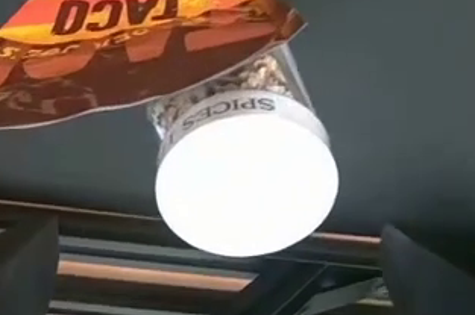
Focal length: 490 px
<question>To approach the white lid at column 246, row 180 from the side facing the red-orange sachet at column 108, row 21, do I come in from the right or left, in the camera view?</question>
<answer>Left.</answer>
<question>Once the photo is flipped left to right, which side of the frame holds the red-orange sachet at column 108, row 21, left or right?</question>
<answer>Right.</answer>
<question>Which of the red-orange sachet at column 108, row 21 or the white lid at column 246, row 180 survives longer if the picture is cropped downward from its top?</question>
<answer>The white lid.</answer>
